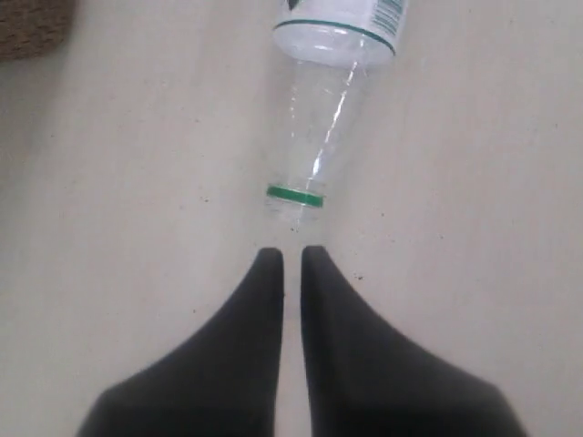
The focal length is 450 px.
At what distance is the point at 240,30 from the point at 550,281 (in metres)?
0.238

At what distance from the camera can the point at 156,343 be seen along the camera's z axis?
286 millimetres

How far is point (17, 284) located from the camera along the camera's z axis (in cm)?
31.1

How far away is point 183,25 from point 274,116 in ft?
0.303

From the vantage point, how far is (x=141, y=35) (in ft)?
1.026

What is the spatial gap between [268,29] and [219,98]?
55mm

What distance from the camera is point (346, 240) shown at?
0.880 feet

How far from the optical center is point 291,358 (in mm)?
269

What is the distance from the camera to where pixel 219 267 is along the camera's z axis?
283 millimetres

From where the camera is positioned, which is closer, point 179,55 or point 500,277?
point 500,277

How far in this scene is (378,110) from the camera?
0.272 metres

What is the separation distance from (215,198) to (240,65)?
0.293ft

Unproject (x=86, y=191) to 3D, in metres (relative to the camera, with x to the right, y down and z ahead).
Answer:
(-0.139, -0.004, 0.309)

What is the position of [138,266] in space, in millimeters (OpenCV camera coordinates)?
(-99, 45, 295)

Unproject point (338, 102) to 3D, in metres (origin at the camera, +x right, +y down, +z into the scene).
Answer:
(0.030, -0.059, 0.278)

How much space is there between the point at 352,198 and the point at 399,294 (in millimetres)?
62

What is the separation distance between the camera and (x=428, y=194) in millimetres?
261

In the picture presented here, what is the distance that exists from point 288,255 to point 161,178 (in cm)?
10.0

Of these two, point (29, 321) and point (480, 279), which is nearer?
point (480, 279)

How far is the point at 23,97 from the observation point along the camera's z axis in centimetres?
32.9
